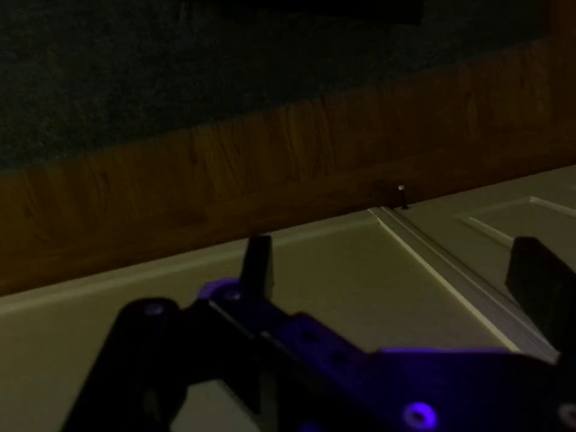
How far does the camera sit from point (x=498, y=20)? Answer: About 50.8in from the camera.
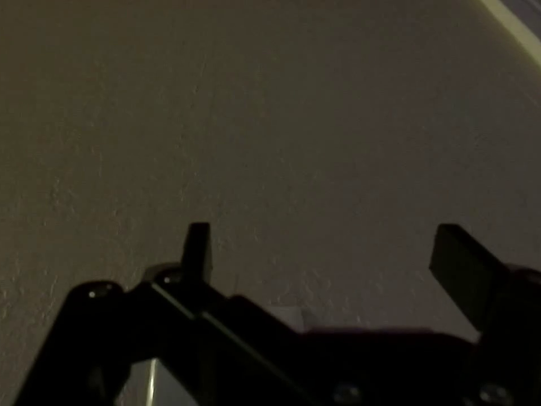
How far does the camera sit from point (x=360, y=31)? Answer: About 17.8in from the camera.
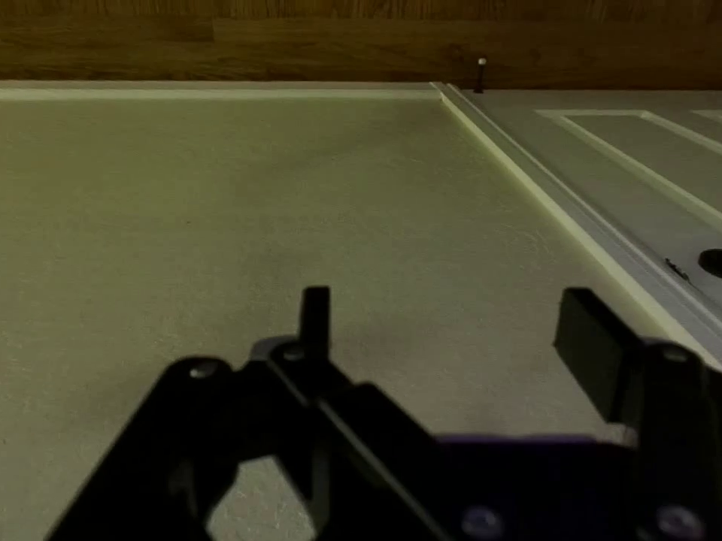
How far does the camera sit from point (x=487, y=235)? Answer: About 25.5in from the camera.
